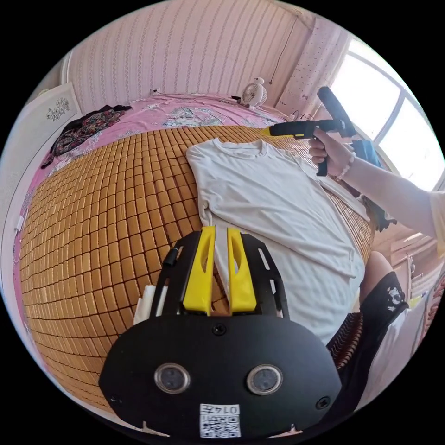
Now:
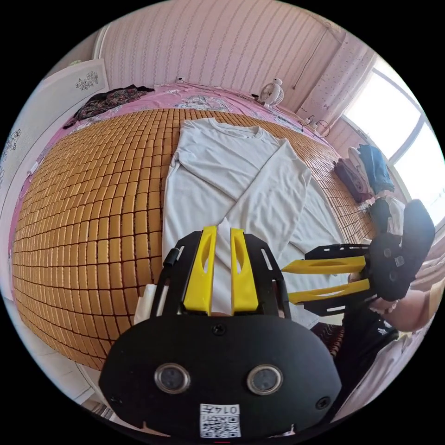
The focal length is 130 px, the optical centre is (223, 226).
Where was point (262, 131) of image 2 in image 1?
[266, 145]
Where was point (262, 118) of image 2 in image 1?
[255, 125]
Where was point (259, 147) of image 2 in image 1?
[270, 166]
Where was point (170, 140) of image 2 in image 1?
[183, 178]
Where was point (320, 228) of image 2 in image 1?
[335, 239]
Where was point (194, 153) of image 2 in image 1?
[220, 194]
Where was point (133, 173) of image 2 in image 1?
[159, 232]
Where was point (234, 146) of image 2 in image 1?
[249, 172]
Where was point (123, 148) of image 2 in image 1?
[128, 196]
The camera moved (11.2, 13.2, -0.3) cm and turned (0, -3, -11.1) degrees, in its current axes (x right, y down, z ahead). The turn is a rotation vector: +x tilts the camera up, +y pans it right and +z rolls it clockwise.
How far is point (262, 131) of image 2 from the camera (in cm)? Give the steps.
Same point in image 1: (266, 145)
Lens distortion: too large to triangulate
Depth: about 54.0 cm
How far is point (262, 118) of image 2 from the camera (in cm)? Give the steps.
Same point in image 1: (255, 125)
Lens distortion: too large to triangulate
Depth: about 74.6 cm
